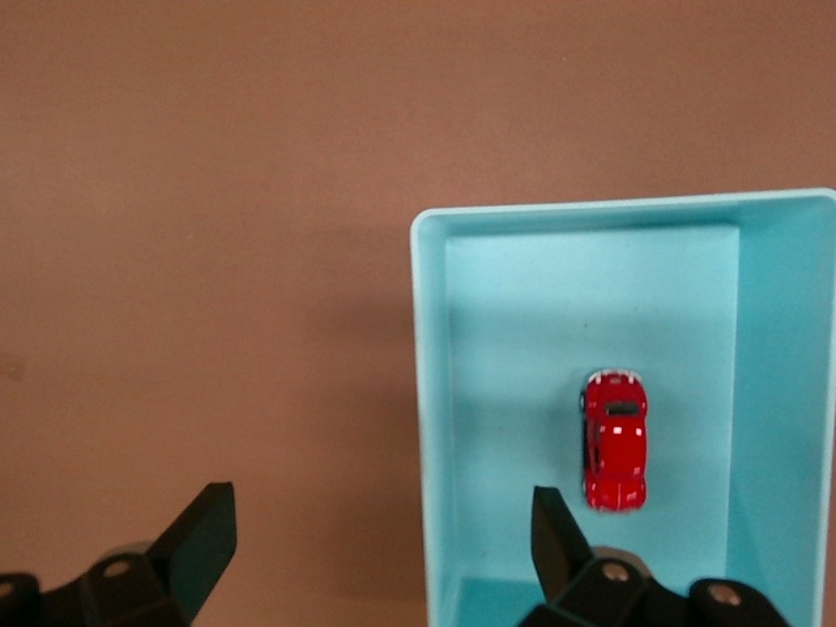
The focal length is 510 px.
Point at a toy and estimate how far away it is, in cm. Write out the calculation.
Position in the image: (614, 399)
Opposite edges: (613, 370), (613, 511)
Size in the image = 511 - 370 = 141 px
True size ≈ 10.5 cm
Distance from the camera = focal length · true size / size in the image = 510 · 10.5 / 141 = 38.0 cm
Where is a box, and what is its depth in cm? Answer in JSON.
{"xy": [700, 293], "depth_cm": 37.9}
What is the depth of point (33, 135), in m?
0.43
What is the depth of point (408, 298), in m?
0.41
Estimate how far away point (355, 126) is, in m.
0.40
